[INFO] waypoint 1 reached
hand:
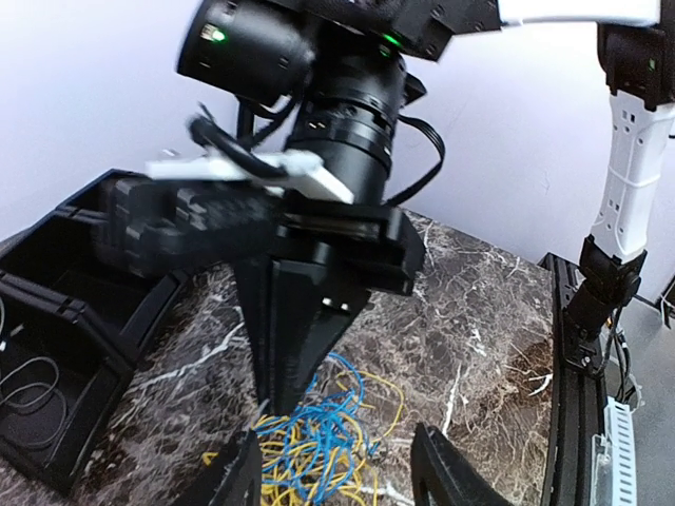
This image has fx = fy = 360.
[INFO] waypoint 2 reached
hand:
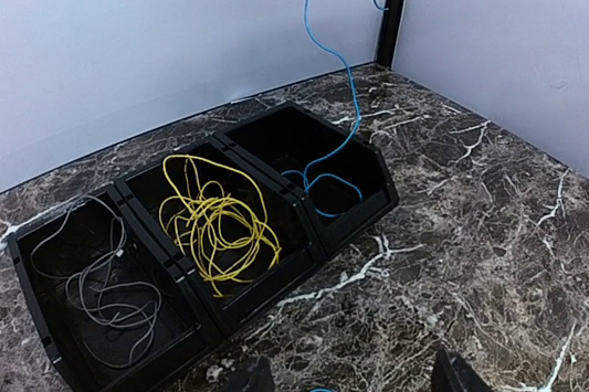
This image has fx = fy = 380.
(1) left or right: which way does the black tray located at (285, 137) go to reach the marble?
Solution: Right
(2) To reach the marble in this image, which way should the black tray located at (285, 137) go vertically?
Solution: Down
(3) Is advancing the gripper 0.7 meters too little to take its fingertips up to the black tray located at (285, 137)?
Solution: No
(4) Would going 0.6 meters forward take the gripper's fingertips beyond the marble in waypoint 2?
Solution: Yes
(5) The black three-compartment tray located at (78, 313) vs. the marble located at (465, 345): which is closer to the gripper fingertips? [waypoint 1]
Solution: The black three-compartment tray
